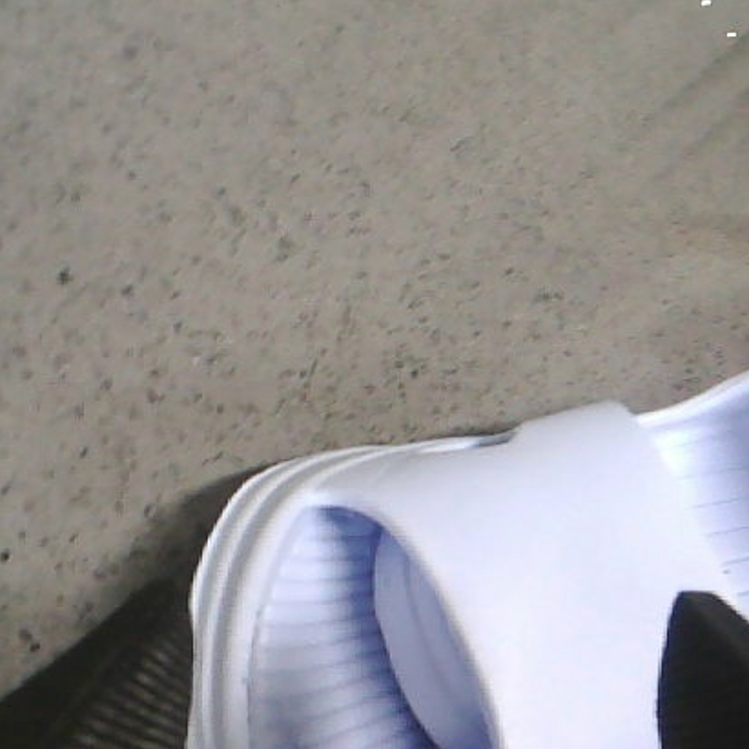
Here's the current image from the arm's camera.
how far do the fingers have to go forward to get to the slipper at pixel x=429, y=620 0.052 m
